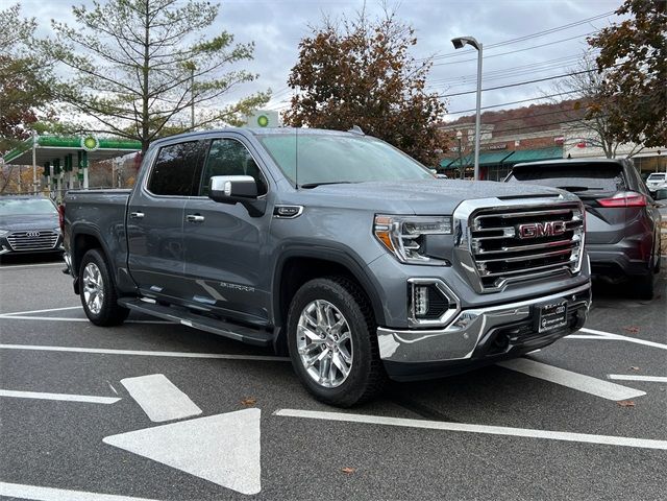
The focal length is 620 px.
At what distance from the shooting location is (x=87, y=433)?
3781 millimetres

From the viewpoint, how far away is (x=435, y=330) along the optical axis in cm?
355

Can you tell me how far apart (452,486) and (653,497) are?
0.94 meters

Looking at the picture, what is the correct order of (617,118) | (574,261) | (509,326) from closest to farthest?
(509,326) < (574,261) < (617,118)

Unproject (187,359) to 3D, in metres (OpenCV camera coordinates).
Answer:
(-1.29, 0.96, 5.43)

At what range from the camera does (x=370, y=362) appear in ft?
12.5

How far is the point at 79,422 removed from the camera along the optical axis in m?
3.97

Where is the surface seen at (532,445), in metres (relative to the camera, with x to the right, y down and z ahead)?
(1.13, 1.11, 3.53)

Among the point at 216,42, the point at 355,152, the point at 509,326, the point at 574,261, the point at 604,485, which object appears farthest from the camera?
the point at 216,42

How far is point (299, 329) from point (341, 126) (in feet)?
53.4

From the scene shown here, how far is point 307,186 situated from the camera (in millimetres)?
4449

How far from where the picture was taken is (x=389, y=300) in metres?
3.60

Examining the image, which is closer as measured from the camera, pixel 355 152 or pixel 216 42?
pixel 355 152

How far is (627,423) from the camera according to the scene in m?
3.84

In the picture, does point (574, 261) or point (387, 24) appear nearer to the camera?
point (574, 261)

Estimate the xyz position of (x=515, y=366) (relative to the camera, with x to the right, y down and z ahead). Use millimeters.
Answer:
(1471, 940, 5008)

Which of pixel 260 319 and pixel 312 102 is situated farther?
pixel 312 102

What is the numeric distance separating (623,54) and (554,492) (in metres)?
8.60

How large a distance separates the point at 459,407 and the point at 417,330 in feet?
2.94

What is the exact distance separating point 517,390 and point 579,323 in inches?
26.3

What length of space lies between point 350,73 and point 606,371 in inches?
637

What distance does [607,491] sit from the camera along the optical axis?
299 centimetres

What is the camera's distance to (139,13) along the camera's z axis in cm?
1933
